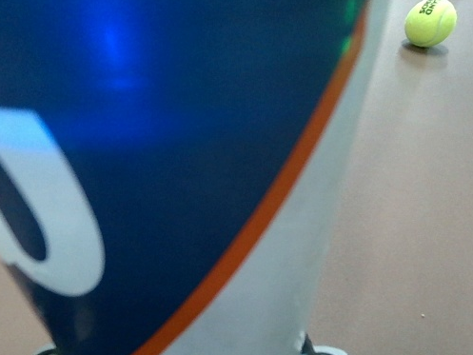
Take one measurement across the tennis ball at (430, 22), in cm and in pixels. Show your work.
Actual span ≈ 6.7 cm
Edges: (420, 2), (440, 41)
Span in the image = √((440 − 420)² + (41 − 2)²) = 44 px
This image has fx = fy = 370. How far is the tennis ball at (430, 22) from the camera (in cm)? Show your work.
Depth = focal length × actual span / span in the image = 370 × 6.7 / 44 = 56.3 cm
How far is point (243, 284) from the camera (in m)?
0.06
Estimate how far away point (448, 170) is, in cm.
35.0
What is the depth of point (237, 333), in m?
0.07
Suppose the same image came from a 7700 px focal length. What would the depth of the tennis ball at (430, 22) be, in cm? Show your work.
Depth = focal length × actual span / span in the image = 7700 × 6.7 / 44 = 1172.5 cm
